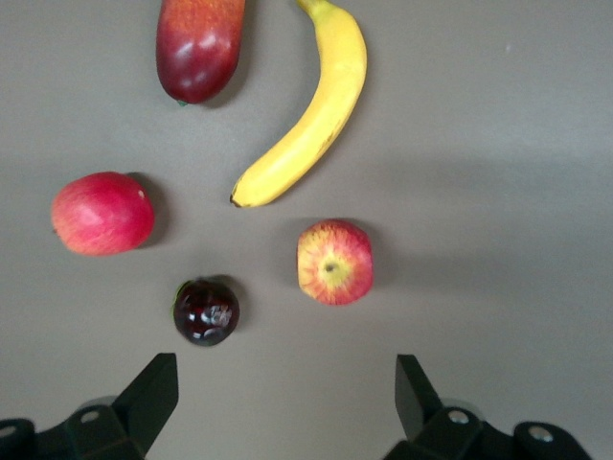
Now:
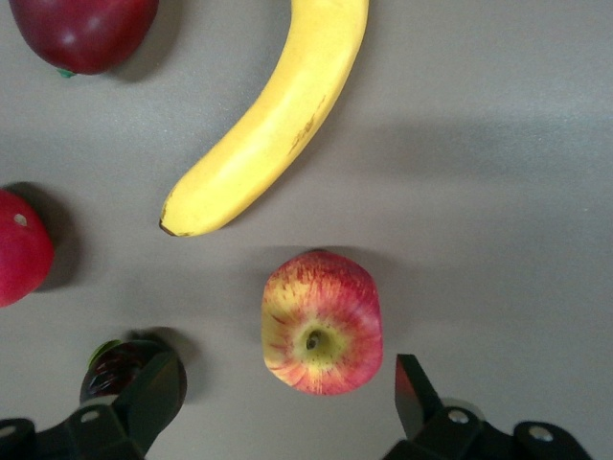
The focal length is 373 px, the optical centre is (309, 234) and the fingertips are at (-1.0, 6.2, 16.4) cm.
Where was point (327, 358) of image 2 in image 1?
[338, 279]
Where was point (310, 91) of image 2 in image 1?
[331, 117]
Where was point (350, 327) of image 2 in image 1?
[352, 257]
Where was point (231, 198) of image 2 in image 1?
[279, 181]
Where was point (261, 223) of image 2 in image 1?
[294, 201]
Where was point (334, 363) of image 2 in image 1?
[343, 282]
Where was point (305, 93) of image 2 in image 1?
[327, 118]
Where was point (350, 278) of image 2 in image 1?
[353, 230]
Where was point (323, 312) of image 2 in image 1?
[337, 248]
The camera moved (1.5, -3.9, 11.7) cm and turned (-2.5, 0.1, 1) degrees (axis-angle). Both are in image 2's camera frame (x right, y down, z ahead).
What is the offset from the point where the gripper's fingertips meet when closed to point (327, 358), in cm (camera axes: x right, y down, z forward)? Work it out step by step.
Same point in image 1: (338, 279)
Lens distortion: small
With the camera's turn undone = (338, 279) rotated by (2.5, -0.1, -1) degrees = (338, 262)
Parallax in y = 262 - 358 = -96 px
Pixels from centre = 262 - 234 = 28 px
Depth = (focal length * move down - pixels from centre * move ahead) / parallax = (373 * (-3.9) - 28 * 11.7) / (-96) = (-1454.7 - 327.6) / (-96) = -1782.3 / (-96) = 18.6 cm
Right of the camera = (x - centre x) * depth / focal length = (327 - 309) * 18.6 / 373 = 0.9 cm
Down from the camera = (y - centre y) * depth / focal length = (358 - 234) * 18.6 / 373 = 6.2 cm
Offset = (right, down, depth) - fingertips = (0.9, 6.2, 18.6) - (-1.0, 6.2, 16.4) = (1.9, 0.0, 2.2) cm
Would closing now pinch that exact spot? no
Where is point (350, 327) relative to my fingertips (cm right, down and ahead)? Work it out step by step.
Same point in image 1: (352, 257)
Lens distortion: small
With the camera's turn undone = (352, 257) rotated by (2.5, -0.1, -1) degrees = (352, 240)
Parallax in y = 240 - 327 = -87 px
Pixels from centre = 240 - 234 = 6 px
Depth = (focal length * move down - pixels from centre * move ahead) / parallax = (373 * (-3.9) - 6 * 11.7) / (-87) = (-1454.7 - 70.2) / (-87) = -1524.9 / (-87) = 17.5 cm
Right of the camera = (x - centre x) * depth / focal length = (350 - 309) * 17.5 / 373 = 1.9 cm
Down from the camera = (y - centre y) * depth / focal length = (327 - 234) * 17.5 / 373 = 4.4 cm
Offset = (right, down, depth) - fingertips = (1.9, 4.4, 17.5) - (-1.0, 6.2, 16.4) = (2.9, -1.8, 1.1) cm
Would closing now pinch that exact spot? maybe
